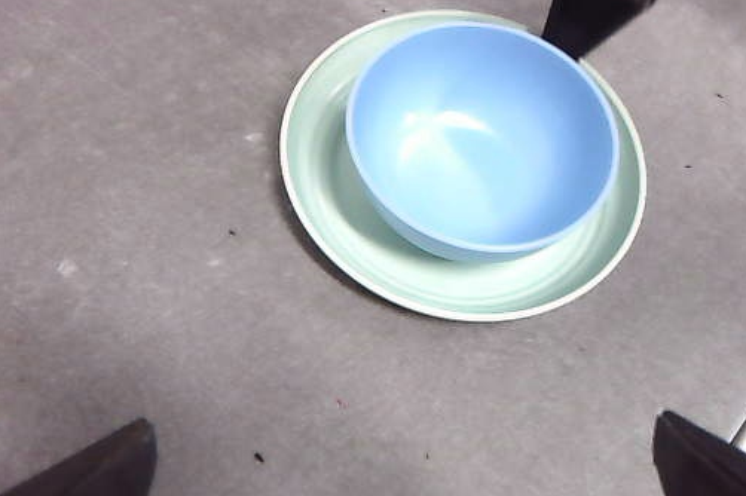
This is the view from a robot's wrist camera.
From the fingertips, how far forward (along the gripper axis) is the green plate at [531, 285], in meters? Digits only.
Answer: 0.225
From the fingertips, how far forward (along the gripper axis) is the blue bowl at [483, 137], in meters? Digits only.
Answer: 0.301
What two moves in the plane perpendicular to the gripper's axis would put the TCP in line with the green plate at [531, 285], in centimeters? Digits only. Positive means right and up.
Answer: [+6.4, -6.0]
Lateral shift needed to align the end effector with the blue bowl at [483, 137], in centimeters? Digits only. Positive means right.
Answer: +4.4
